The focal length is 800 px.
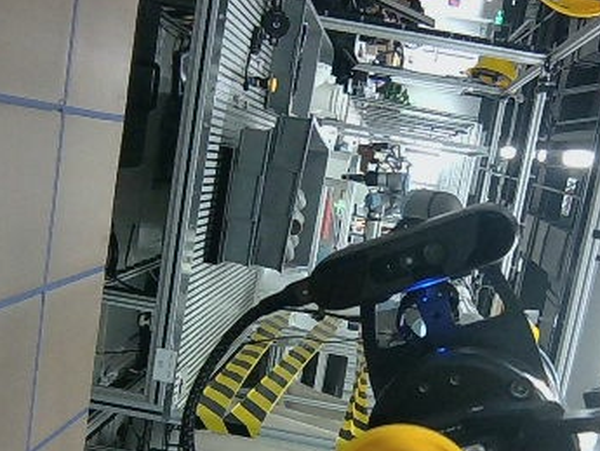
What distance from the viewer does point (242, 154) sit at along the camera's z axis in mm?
2118

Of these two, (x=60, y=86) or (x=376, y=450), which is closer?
(x=376, y=450)

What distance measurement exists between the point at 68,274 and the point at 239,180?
955mm

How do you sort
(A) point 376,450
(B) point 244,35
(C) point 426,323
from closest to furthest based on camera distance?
(A) point 376,450
(C) point 426,323
(B) point 244,35

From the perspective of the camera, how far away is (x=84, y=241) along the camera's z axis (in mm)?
1220

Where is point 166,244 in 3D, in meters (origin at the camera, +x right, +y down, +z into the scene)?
(-0.305, 0.045, 1.868)

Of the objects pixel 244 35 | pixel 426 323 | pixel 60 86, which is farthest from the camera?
pixel 244 35

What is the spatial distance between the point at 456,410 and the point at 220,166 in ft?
5.825

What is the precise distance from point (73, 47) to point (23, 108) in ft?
0.478

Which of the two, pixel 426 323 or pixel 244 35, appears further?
pixel 244 35

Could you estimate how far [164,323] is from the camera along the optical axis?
6.212 ft

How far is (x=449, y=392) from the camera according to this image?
0.273m

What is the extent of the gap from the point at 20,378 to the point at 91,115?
1.226 ft

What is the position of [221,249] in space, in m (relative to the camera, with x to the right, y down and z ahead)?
(-0.203, 0.065, 2.114)

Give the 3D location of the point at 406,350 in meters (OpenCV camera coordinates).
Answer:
(0.039, 0.046, 0.292)

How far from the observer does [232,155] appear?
2.111 meters

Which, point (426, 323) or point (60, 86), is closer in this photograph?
point (426, 323)

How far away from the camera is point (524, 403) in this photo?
0.805ft

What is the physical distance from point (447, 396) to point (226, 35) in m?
1.683

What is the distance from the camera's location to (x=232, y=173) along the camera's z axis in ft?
6.878

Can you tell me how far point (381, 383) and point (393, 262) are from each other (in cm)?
4.6

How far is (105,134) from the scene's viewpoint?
1.231 m

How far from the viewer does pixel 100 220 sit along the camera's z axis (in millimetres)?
1273
